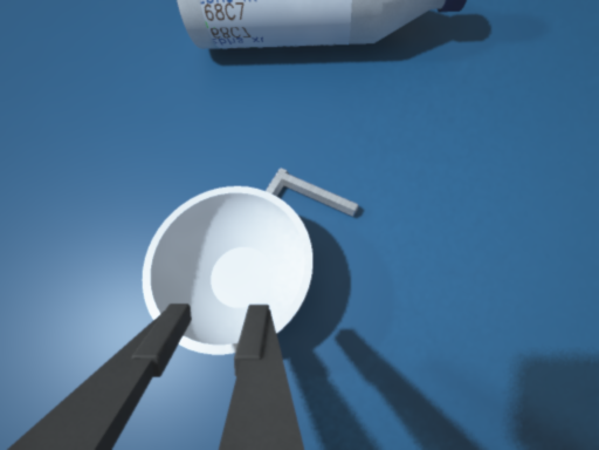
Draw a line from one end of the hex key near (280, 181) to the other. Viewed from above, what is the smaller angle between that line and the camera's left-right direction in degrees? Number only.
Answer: 29
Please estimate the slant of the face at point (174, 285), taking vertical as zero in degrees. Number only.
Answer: 36
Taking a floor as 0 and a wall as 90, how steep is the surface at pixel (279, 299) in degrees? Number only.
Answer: 46
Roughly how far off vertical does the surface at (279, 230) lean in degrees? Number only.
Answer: 36
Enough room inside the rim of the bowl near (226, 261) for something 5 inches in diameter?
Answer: No.
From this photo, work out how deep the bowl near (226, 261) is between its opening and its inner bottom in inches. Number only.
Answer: 1
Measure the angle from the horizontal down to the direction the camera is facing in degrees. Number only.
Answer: 67
